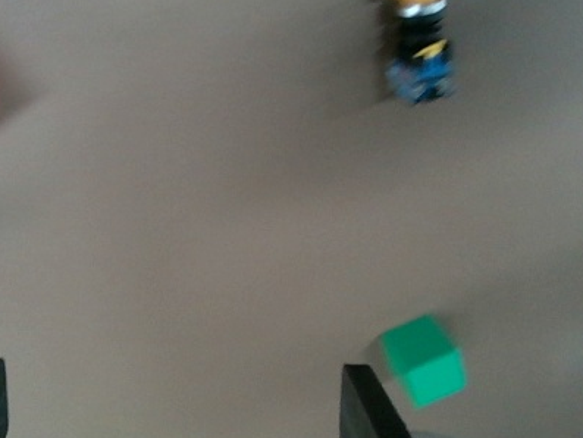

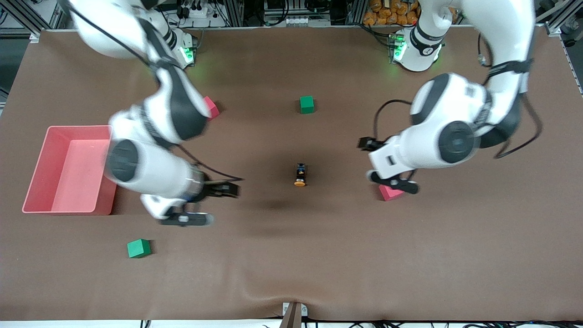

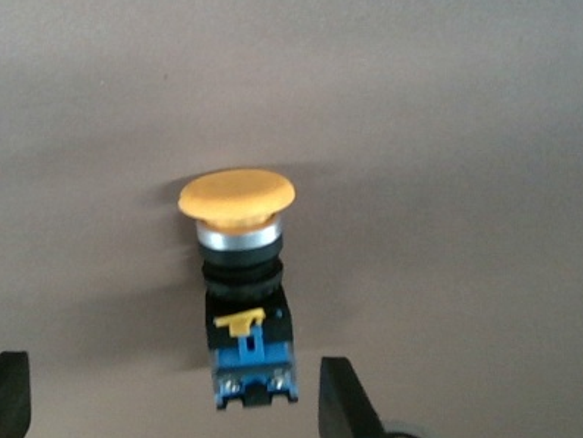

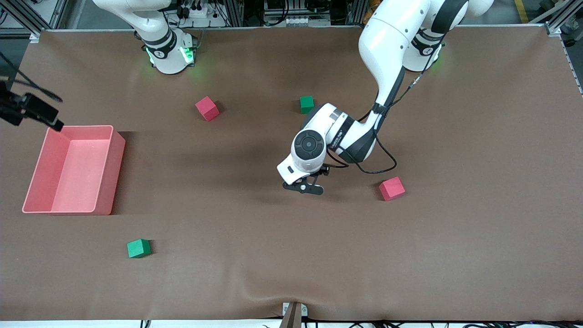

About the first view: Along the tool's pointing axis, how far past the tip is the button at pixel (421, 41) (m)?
0.225 metres
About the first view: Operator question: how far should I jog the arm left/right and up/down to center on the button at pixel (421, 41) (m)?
right by 0.149 metres, then up by 0.134 metres
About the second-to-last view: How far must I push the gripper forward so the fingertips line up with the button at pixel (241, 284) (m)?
0.028 metres
